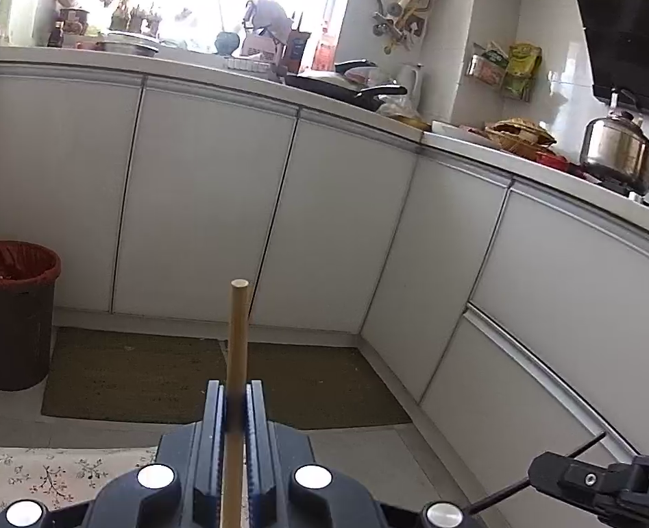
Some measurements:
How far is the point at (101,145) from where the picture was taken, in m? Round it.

Close to 0.90 m.

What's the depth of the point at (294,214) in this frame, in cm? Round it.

Maybe 118 cm.

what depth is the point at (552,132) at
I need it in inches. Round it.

It's roughly 55 in from the lens.

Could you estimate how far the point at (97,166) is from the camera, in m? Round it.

About 0.91 m.

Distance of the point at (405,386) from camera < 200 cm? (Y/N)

Y

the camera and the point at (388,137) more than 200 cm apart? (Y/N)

N

